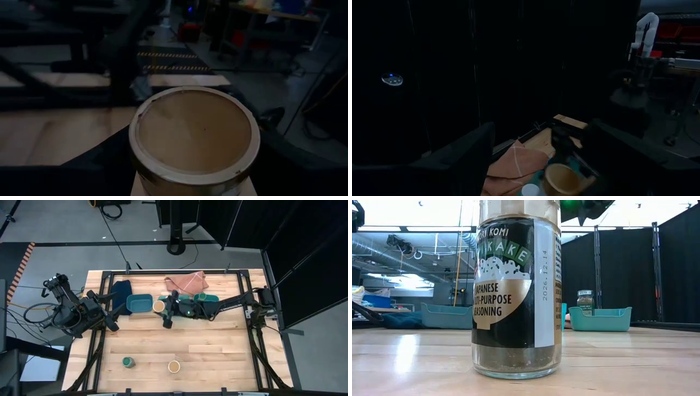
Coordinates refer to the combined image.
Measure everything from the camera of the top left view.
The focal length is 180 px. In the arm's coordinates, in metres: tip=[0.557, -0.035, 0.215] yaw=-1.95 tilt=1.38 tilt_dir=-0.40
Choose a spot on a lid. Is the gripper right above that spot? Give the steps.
Lid: at (196, 131)
Where the gripper would land: (192, 129)
Gap right in the image: about -0.001 m
Gap up in the image: about -0.012 m
Image right, in the arm's axes = (cos(yaw), sin(yaw)) = (cos(-1.95), sin(-1.95)) = (-0.370, -0.929)
Image up, in the arm's axes = (-sin(yaw), cos(yaw)) = (0.929, -0.370)
Move = gap right * image right + gap up * image up = -0.001 * (-0.370, -0.929) + (-0.012) * (0.929, -0.370) = (-0.011, 0.005) m
New position = tip + move = (0.557, -0.035) + (-0.011, 0.005) = (0.546, -0.030) m
Distance to move = sqrt((-0.011)^2 + 0.005^2) = 0.012 m
Lined up (within 0.02 m)? 0.012 < 0.02, so yes
